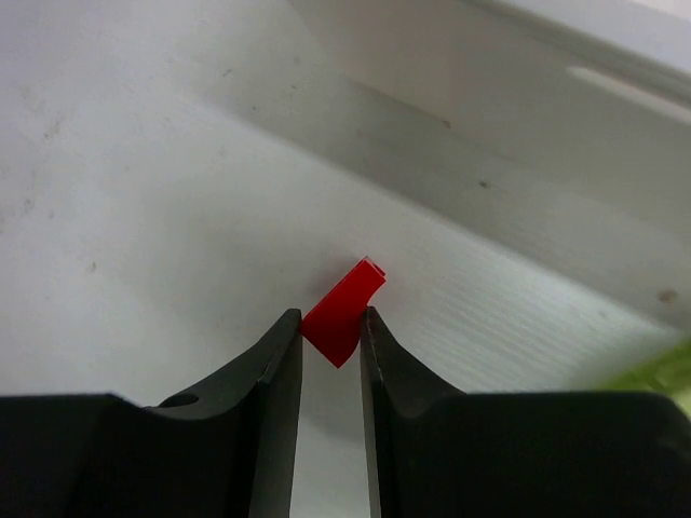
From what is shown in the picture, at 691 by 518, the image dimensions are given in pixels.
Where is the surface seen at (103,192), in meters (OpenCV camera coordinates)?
(-0.104, -0.030, 0.180)

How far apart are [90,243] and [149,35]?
0.09 metres

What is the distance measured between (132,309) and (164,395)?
3.8cm

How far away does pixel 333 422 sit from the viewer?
160 mm

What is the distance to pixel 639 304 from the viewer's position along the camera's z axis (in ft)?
0.46

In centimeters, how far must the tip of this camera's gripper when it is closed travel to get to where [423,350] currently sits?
3.6

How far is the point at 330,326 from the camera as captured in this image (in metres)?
0.14

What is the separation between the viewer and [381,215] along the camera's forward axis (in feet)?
0.52

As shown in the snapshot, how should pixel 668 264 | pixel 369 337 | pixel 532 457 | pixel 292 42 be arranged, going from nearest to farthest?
pixel 532 457
pixel 369 337
pixel 668 264
pixel 292 42

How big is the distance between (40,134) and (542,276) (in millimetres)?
215

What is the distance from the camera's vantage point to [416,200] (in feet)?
0.51

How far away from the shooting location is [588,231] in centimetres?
14.4

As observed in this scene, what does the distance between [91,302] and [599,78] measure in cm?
19.3

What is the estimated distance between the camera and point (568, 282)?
0.477 ft

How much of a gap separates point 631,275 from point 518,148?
0.06 metres

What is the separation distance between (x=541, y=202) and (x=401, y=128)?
0.184 feet

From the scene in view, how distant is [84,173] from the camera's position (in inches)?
7.14

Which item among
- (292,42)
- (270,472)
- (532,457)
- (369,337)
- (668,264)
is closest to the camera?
(532,457)

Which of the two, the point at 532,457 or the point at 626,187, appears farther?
the point at 626,187

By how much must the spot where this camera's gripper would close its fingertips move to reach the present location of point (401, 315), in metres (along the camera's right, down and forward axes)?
(0.025, 0.000, 0.007)

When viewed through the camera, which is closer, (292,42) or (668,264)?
(668,264)

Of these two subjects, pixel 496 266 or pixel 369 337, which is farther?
pixel 496 266

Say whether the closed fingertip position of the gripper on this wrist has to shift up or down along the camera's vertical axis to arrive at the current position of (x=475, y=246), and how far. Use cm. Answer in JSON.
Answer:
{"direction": "up", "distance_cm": 2.5}

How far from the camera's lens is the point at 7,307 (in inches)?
7.41

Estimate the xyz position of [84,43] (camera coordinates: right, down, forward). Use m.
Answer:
(-0.113, -0.094, 0.182)

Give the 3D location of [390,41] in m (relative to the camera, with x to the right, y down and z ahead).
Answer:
(0.014, -0.071, 0.137)

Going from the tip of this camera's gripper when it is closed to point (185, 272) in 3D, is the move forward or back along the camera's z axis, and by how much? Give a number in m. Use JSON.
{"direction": "forward", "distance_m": 0.023}
